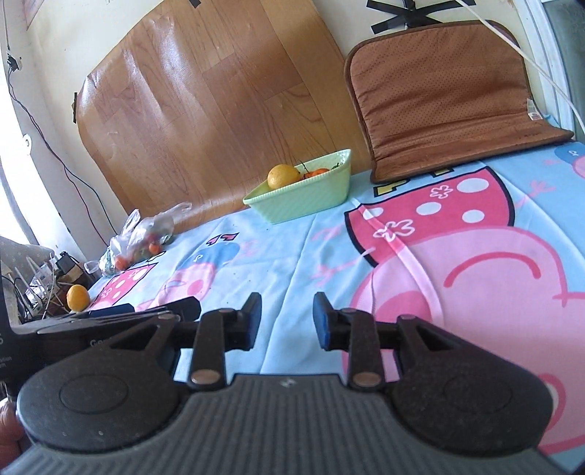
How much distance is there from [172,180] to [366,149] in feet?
1.603

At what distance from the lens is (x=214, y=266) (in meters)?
0.382

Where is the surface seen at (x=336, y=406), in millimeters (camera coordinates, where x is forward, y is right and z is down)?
(48, 11, 35)

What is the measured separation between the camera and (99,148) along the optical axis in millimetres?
666

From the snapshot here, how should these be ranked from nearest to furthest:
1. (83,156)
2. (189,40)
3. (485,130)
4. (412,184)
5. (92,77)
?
(412,184), (485,130), (189,40), (92,77), (83,156)

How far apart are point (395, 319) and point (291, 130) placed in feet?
1.485

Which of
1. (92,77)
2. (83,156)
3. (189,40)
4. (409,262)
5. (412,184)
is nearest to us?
(409,262)

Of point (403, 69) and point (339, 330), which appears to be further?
point (403, 69)

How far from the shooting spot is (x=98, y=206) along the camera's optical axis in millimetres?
805

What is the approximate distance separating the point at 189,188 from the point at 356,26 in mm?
546

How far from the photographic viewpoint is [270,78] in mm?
461

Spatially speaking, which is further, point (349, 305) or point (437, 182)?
point (437, 182)

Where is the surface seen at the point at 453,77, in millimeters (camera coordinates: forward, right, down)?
(361, 301, -281)

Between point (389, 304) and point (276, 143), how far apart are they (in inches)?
17.68

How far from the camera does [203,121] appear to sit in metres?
0.547

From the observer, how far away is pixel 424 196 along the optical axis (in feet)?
0.961

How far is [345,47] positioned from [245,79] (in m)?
0.201

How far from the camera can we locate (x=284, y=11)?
1.227 ft

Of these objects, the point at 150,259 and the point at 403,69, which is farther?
the point at 150,259

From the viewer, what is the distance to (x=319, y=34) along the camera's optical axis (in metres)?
0.388

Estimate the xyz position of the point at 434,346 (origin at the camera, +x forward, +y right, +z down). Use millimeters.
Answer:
(71, 46, 35)

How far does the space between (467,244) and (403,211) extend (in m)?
0.103

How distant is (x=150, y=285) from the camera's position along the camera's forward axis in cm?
43.4
